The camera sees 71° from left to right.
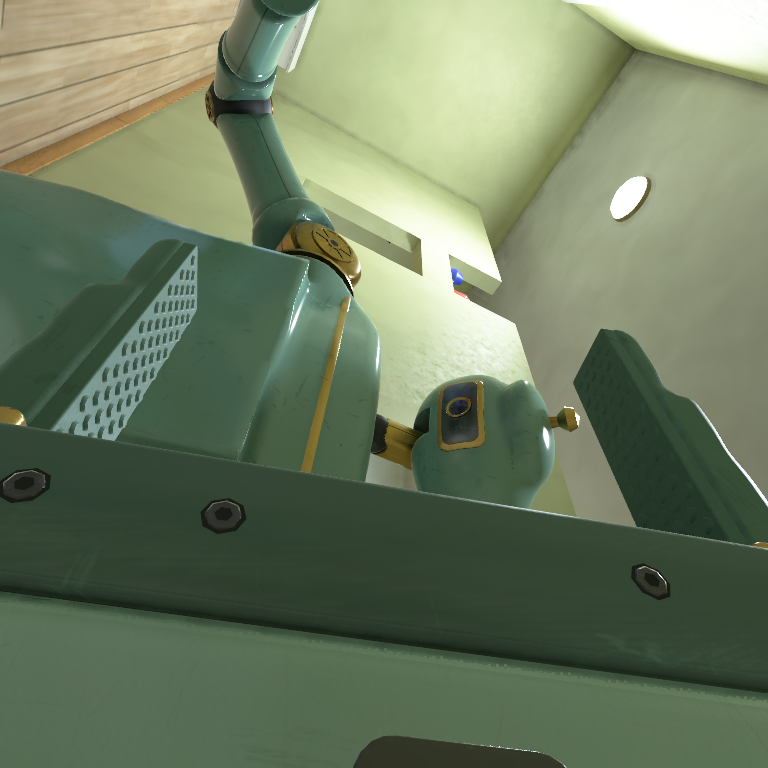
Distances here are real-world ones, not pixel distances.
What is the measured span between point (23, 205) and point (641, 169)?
3897 millimetres

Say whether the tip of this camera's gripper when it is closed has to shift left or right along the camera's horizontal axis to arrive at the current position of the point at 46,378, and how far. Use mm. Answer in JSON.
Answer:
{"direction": "left", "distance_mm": 59}

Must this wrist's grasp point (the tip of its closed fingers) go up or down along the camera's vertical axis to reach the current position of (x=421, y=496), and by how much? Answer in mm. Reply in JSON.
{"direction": "down", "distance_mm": 32}

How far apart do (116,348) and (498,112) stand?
206.35 inches

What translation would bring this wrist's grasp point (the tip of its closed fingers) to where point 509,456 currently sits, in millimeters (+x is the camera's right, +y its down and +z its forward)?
(102, 80, 304)

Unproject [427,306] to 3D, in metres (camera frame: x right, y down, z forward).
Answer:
(0.237, -0.422, 2.946)

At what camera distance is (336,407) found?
0.45 m

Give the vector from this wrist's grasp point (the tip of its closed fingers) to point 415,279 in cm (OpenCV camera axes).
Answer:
(17.9, -58.9, 299.0)

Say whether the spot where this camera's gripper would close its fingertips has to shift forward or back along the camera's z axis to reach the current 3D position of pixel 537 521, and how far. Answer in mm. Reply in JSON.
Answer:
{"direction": "back", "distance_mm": 83}

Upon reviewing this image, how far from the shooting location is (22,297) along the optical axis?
0.38 m

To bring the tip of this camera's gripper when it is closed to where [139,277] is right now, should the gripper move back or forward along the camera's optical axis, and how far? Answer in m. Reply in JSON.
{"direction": "back", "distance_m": 0.032}

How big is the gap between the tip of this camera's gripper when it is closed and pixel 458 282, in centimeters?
356.0

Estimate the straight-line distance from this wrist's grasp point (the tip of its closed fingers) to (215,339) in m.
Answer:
0.30

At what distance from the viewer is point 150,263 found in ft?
0.41

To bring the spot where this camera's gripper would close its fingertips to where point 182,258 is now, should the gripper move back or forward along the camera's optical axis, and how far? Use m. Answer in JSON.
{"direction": "back", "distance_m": 0.020}

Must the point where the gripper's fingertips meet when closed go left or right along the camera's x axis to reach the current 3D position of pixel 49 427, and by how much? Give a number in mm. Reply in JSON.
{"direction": "left", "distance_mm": 54}

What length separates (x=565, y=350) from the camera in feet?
11.49

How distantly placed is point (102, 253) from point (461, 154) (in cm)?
494.8

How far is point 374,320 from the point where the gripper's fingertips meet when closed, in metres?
2.40

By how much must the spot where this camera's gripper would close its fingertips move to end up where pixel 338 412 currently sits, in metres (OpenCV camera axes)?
(-0.042, 0.042, 0.291)
